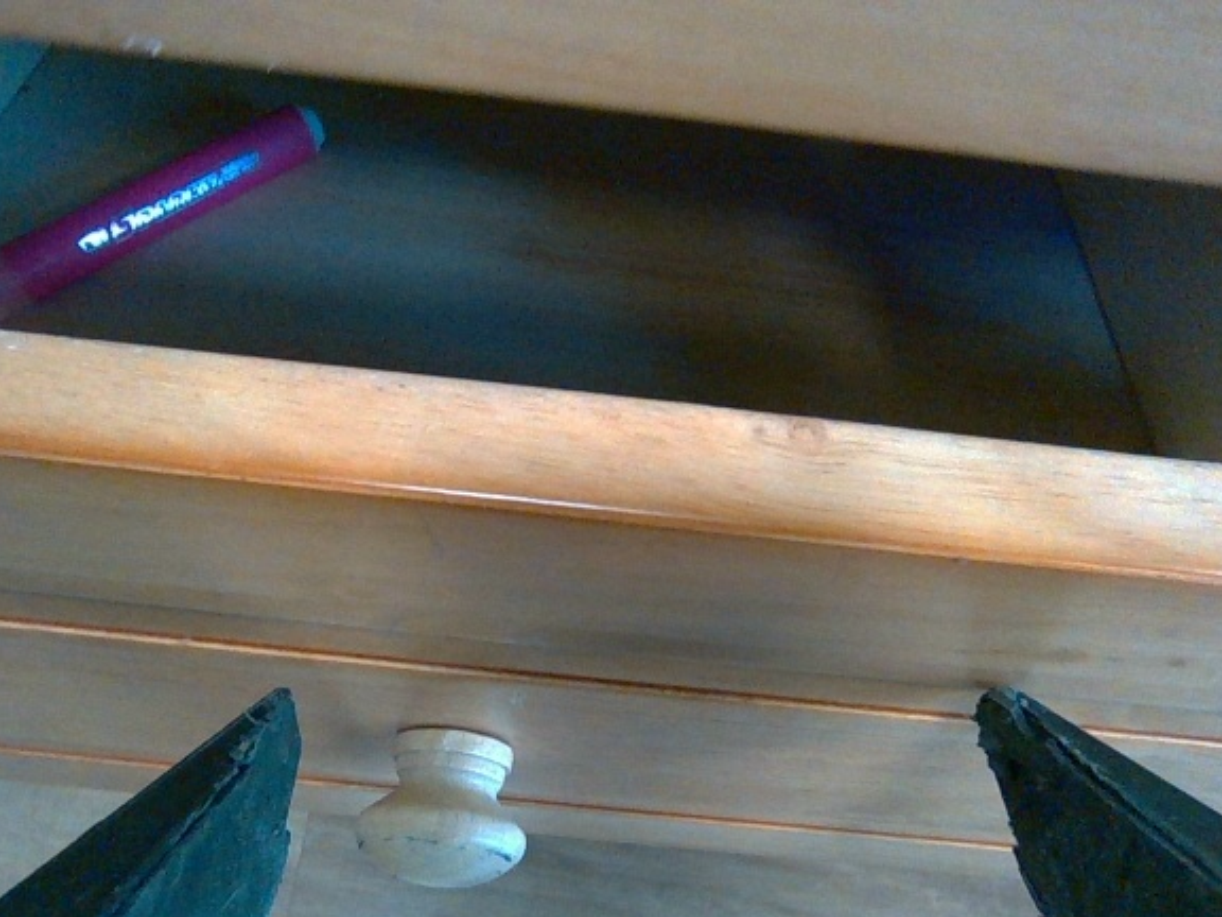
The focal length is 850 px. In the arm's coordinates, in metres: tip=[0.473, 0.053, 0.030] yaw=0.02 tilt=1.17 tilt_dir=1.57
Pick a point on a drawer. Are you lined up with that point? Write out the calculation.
Drawer: pixel (730, 616)
Spot straight below the gripper: (627, 709)
Offset right in the image ≈ 0.008 m
Offset up in the image ≈ -0.001 m
Image right, in the arm's axes = (cos(yaw), sin(yaw)) = (cos(0.02), sin(0.02)) = (1.000, 0.020)
Image up, in the arm's axes = (-sin(yaw), cos(yaw)) = (-0.020, 1.000)
Move = offset right × image right + offset up × image up = 0.008 × (1.000, 0.020) + (-0.001) × (-0.020, 1.000) = (0.008, -0.001) m
Goal = tip + move = (0.473, 0.053) + (0.008, -0.001) = (0.481, 0.052) m
Distance to move = √(0.008² + (-0.001)²) = 0.008 m
Lined up (within 0.02 m)? 0.008 < 0.02, so yes
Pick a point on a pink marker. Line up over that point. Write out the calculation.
Pink marker: pixel (145, 206)
Spot straight below the gripper: (627, 709)
Offset right in the image ≈ -0.117 m
Offset up in the image ≈ 0.155 m
Image right, in the arm's axes = (cos(yaw), sin(yaw)) = (cos(0.02), sin(0.02)) = (1.000, 0.020)
Image up, in the arm's axes = (-sin(yaw), cos(yaw)) = (-0.020, 1.000)
Move = offset right × image right + offset up × image up = -0.117 × (1.000, 0.020) + 0.155 × (-0.020, 1.000) = (-0.120, 0.153) m
Goal = tip + move = (0.473, 0.053) + (-0.120, 0.153) = (0.353, 0.206) m
Distance to move = √((-0.120)² + 0.153²) = 0.194 m
Lined up already (within 0.02 m)? 0.194 ≥ 0.02, so no
